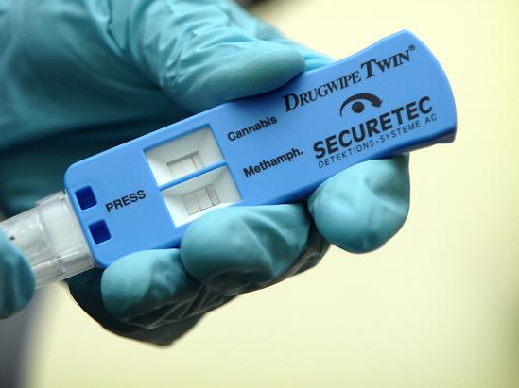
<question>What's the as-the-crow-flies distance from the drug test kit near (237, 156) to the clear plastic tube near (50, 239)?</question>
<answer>5.1 centimeters.</answer>
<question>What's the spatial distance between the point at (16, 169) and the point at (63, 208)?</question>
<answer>7.8 centimeters.</answer>
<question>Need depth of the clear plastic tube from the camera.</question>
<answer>25.8 centimeters.</answer>
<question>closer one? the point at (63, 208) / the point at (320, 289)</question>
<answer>The point at (63, 208).</answer>
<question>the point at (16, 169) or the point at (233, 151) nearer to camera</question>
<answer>The point at (233, 151).</answer>
